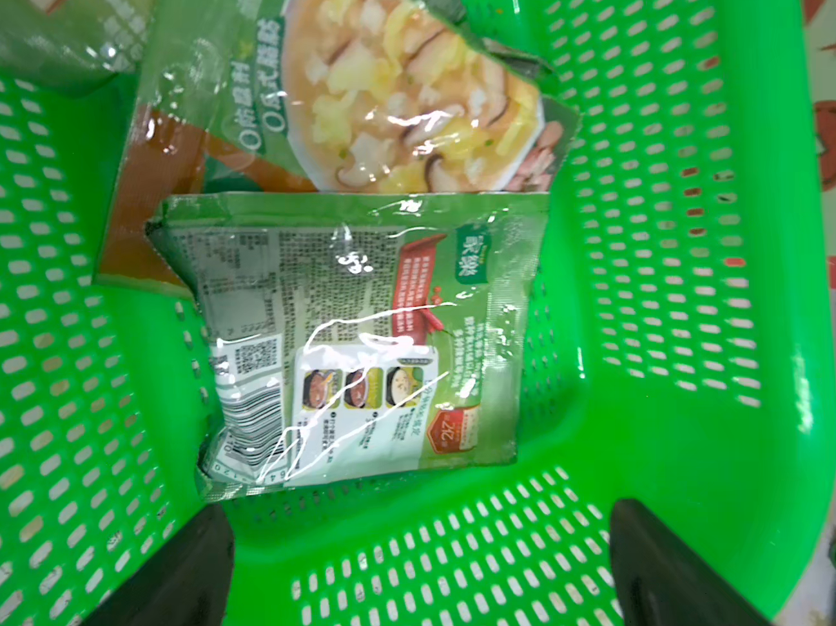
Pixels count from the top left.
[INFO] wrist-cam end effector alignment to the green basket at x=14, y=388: Left 10.8 cm / up 1.2 cm
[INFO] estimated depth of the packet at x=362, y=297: 17.5 cm
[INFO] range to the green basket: 11.5 cm
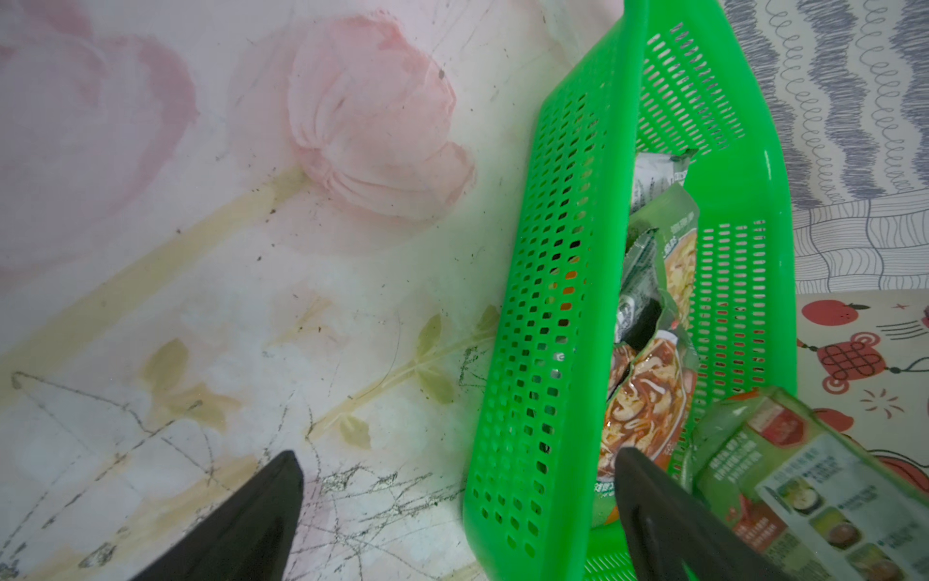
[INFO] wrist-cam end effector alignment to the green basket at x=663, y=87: Right 15.5 cm / up 10.0 cm
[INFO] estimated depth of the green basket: 24.6 cm
